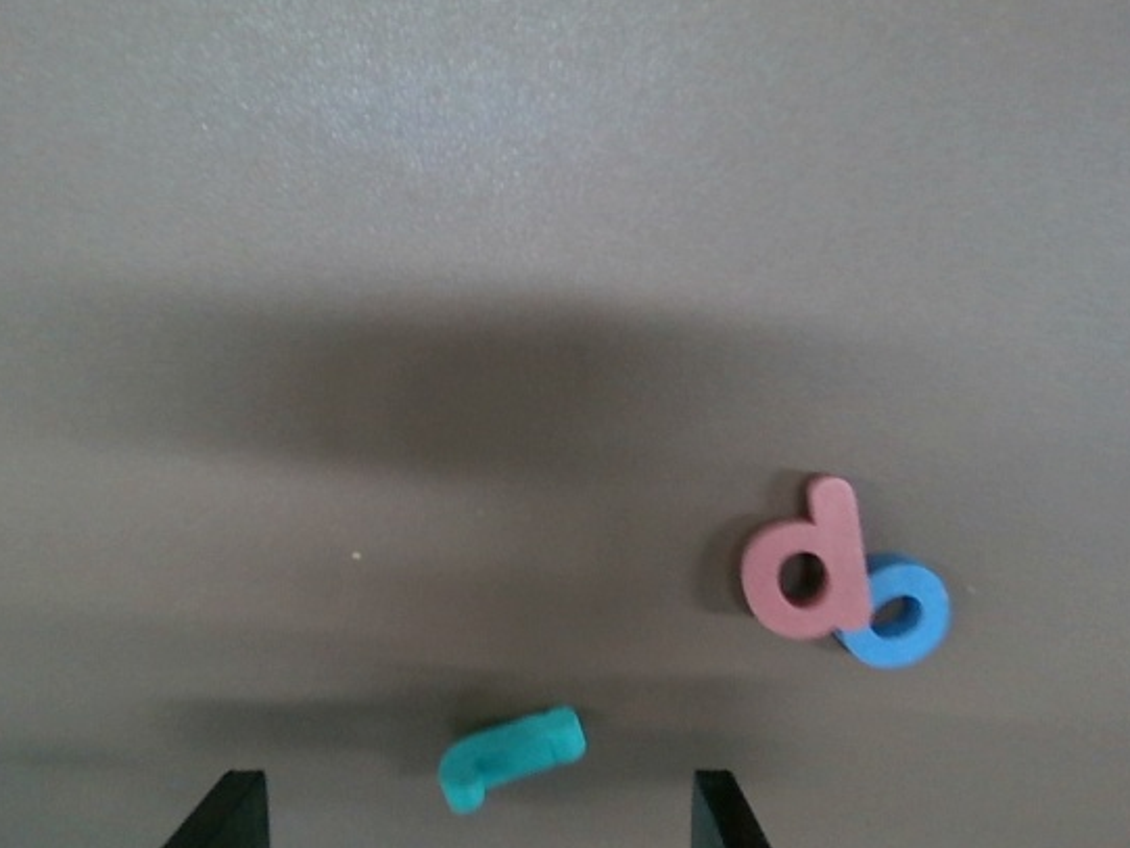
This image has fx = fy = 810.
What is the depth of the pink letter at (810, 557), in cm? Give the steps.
Actual size ≈ 2.5 cm
Opposite edges: (742, 568), (863, 550)
Size in the image = √((863 − 742)² + (568 − 550)²) = 122 px
Depth = focal length × actual size ÷ size in the image = 810 × 2.5 ÷ 122 = 16.6 cm
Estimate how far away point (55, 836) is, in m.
0.180
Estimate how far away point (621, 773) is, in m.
0.186
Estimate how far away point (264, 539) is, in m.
0.164
